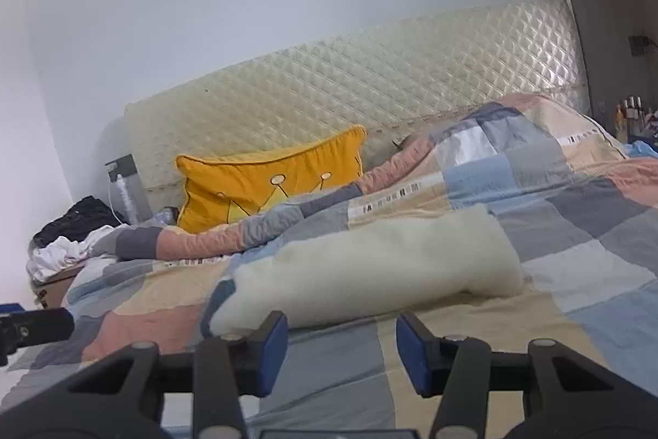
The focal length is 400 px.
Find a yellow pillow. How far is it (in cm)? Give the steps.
Pixel: (225, 190)
Endpoints: (185, 194), (361, 164)
Size in pixels = sqrt((361 - 185)**2 + (194 - 164)**2) = 179 px
Real size ~ 61.3 cm
Distance from the camera = focal length * real size / size in pixels = 400 * 61.3 / 179 = 137.0 cm
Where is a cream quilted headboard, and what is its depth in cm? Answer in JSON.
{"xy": [407, 72], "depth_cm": 135.6}
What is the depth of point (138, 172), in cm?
150.6
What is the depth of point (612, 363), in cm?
34.8
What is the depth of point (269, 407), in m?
0.441
